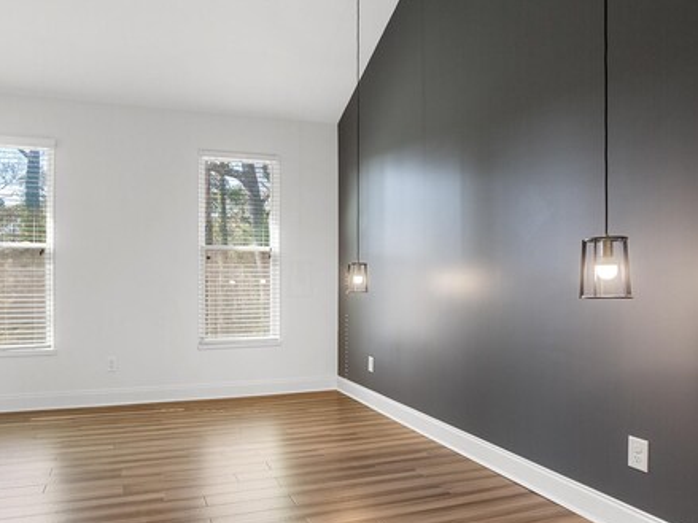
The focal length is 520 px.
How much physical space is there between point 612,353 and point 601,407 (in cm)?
26

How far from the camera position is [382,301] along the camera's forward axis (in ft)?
14.9

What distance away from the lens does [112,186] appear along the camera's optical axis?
460 centimetres

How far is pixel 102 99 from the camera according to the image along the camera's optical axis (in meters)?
4.58

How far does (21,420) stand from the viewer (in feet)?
12.9

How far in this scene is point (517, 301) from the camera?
9.83ft

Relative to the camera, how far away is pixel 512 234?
120 inches

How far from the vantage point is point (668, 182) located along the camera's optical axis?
87.8 inches

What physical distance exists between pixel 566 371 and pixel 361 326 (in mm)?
2443

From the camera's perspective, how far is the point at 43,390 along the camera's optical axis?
4.30 metres

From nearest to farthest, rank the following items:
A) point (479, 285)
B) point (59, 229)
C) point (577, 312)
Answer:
point (577, 312)
point (479, 285)
point (59, 229)

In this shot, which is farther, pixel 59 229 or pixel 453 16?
pixel 59 229

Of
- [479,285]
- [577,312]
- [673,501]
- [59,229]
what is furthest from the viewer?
[59,229]

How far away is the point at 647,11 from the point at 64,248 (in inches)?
172

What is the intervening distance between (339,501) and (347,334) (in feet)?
8.70

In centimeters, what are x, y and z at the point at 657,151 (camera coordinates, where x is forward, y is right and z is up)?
(228, 124, 44)

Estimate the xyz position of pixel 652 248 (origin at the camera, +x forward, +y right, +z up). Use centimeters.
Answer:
(228, 124, 5)

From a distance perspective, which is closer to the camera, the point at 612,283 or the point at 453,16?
the point at 612,283

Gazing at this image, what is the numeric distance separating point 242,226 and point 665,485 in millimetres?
3937

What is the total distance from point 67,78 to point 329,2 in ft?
7.48

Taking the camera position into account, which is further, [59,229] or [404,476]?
[59,229]

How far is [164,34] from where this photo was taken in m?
4.08

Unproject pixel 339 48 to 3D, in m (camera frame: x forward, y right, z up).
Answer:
(4.57, -0.10, 1.82)
